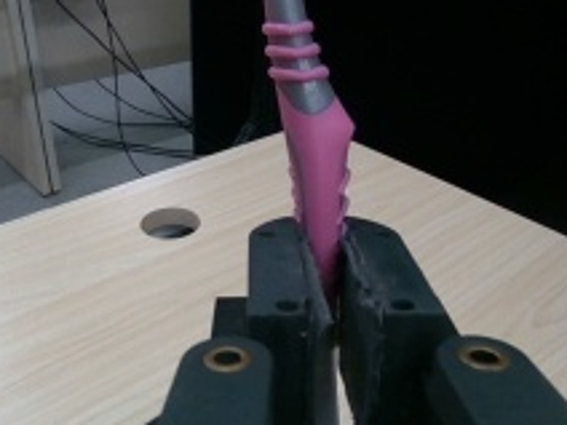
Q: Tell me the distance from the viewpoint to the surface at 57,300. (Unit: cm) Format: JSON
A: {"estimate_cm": 39.6}
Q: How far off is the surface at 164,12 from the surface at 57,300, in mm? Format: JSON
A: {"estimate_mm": 1529}
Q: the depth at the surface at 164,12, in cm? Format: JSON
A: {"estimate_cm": 175.7}
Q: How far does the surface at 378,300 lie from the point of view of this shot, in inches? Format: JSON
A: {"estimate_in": 3.1}
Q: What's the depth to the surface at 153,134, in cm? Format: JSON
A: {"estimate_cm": 212.5}
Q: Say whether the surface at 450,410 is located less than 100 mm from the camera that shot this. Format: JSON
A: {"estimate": true}
